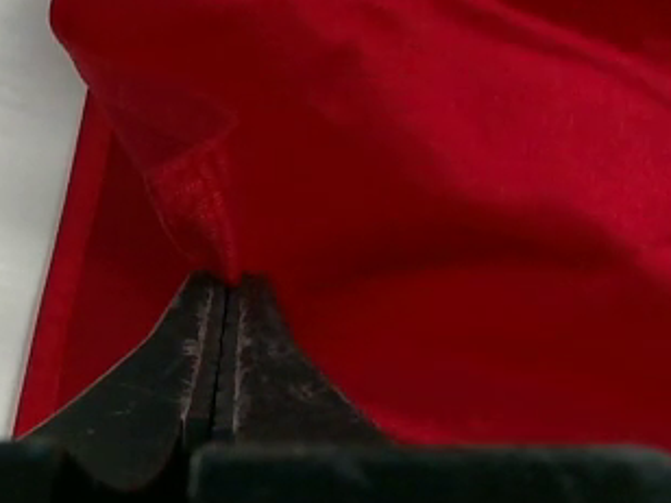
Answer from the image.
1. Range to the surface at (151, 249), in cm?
23
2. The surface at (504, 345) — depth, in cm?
26
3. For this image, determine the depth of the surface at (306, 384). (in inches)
4
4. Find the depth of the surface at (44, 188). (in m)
0.21
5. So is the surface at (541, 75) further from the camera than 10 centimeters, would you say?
yep
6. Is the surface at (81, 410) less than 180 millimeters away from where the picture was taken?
yep
